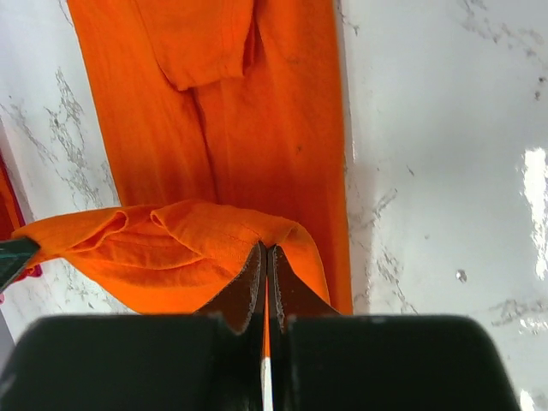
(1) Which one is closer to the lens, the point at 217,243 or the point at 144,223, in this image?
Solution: point at 217,243
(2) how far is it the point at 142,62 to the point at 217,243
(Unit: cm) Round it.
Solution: 15
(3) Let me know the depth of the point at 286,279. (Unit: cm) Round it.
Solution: 10
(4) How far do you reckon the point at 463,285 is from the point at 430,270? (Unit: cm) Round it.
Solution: 2
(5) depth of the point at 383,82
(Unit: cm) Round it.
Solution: 17
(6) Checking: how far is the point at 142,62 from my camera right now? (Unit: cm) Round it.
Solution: 24
